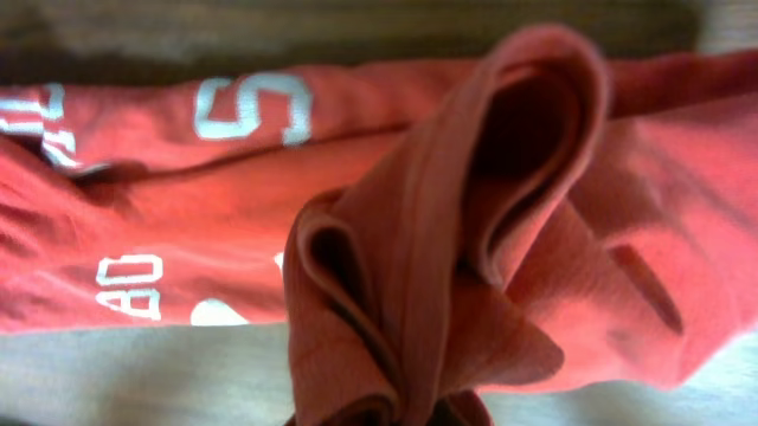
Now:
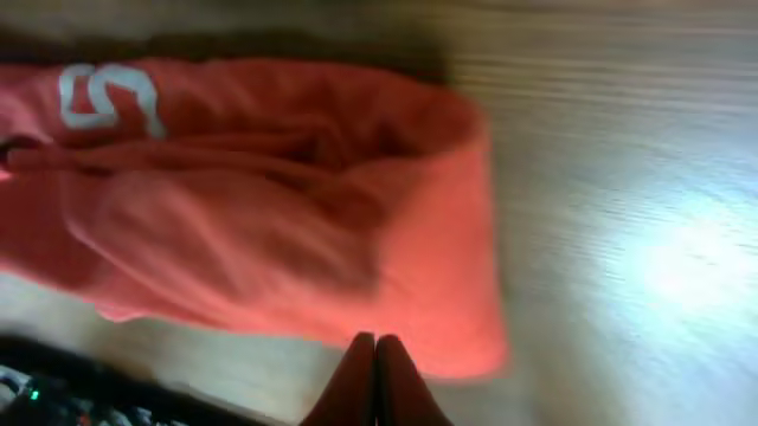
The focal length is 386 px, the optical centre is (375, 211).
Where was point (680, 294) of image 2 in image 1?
out of view
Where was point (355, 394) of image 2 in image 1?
on the gripper
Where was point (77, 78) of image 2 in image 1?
[218, 89]
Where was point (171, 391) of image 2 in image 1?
out of view
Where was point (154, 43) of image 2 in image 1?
[291, 61]
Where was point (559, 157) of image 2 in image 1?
hidden
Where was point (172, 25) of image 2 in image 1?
[315, 43]
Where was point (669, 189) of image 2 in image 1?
out of view
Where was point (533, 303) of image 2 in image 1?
hidden
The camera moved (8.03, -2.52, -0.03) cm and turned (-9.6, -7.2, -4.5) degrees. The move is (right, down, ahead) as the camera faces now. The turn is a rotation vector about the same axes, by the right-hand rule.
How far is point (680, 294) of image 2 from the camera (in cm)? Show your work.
Match in image 1: out of view, so can't triangulate
Estimated depth ≈ 14.2 cm
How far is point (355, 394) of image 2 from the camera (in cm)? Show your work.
Match in image 1: it moves with the camera, so can't triangulate
Estimated depth ≈ 6.3 cm
